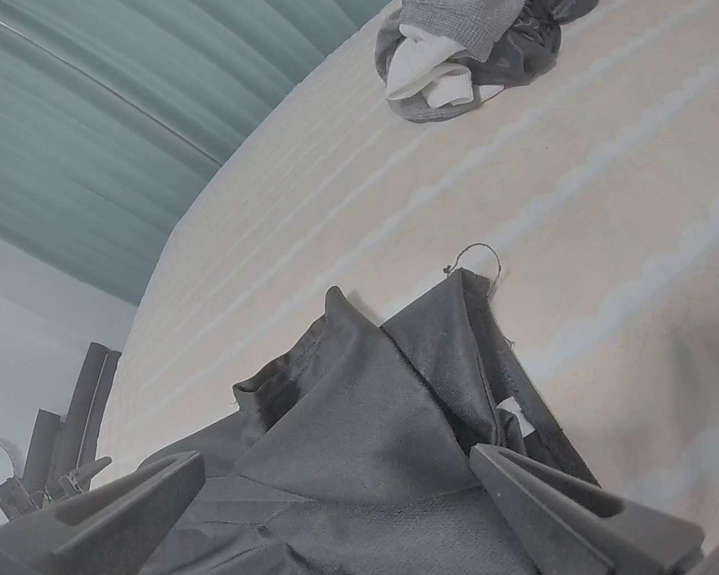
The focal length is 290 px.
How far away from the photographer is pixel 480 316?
0.505 feet

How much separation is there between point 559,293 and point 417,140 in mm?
209

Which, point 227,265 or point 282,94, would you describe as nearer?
point 227,265

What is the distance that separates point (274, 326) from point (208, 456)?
154 mm

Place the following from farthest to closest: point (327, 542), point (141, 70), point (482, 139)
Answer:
1. point (141, 70)
2. point (482, 139)
3. point (327, 542)

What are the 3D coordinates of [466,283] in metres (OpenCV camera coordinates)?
(0.060, -0.002, 0.160)

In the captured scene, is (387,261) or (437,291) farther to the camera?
(387,261)

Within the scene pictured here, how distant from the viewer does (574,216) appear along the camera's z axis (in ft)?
0.487

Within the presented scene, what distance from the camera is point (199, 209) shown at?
966 millimetres

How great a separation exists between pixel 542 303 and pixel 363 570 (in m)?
0.170

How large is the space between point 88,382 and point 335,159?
2427mm

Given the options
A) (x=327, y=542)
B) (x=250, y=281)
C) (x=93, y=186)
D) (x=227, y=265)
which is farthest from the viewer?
(x=93, y=186)

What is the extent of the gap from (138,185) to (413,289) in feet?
6.165

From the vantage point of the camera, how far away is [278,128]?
0.739m

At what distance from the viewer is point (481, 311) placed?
0.509 ft

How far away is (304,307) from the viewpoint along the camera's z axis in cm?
26.7

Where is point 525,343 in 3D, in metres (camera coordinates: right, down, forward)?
(0.085, 0.027, 0.138)

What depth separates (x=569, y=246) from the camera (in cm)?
14.4

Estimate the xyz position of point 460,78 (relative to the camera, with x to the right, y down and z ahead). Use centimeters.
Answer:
(9.4, -18.9, 23.0)

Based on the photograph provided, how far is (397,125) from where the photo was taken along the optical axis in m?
0.316

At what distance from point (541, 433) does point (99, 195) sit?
2173 mm

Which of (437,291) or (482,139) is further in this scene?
(482,139)

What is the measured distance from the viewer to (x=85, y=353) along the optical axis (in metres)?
1.614
